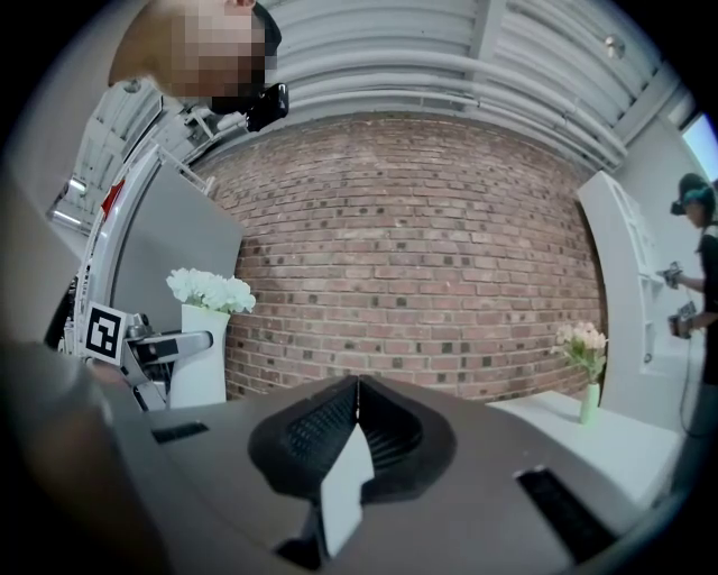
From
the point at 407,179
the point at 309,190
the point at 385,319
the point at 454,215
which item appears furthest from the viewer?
the point at 309,190

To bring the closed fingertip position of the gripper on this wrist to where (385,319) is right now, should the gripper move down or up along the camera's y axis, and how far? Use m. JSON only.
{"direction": "down", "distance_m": 0.072}

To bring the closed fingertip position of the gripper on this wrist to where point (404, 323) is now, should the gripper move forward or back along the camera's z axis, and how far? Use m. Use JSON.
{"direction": "forward", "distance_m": 0.528}

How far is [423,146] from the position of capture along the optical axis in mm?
800

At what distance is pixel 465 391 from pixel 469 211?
2.606 feet

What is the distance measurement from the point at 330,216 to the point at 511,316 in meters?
0.931

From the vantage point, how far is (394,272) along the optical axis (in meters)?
0.679

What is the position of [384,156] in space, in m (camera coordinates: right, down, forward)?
(0.134, -0.737, 0.810)

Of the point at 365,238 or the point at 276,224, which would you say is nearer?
the point at 365,238

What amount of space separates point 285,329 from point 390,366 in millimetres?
466

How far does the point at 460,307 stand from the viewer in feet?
2.024

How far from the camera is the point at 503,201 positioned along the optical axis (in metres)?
0.677

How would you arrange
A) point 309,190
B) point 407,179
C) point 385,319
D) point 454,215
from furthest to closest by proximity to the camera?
1. point 309,190
2. point 407,179
3. point 454,215
4. point 385,319

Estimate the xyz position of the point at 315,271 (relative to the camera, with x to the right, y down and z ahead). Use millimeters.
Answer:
(-195, -71, 723)

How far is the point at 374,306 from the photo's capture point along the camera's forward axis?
0.663m

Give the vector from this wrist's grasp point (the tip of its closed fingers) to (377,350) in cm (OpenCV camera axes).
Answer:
(7.3, 19.2, 52.1)

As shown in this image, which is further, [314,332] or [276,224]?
[276,224]

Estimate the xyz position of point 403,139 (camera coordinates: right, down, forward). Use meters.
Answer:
(0.263, -0.907, 0.828)

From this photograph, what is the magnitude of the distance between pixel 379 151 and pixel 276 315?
1.043m

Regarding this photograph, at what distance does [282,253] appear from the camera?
2.504ft

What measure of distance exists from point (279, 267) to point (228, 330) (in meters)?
0.436

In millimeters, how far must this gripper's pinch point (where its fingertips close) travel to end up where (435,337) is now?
600

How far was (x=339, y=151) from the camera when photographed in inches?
33.85

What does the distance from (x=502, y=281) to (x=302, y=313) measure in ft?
2.878

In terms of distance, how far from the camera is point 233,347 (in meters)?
0.706

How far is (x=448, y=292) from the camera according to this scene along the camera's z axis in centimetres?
63.5

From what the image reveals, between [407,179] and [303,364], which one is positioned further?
[407,179]
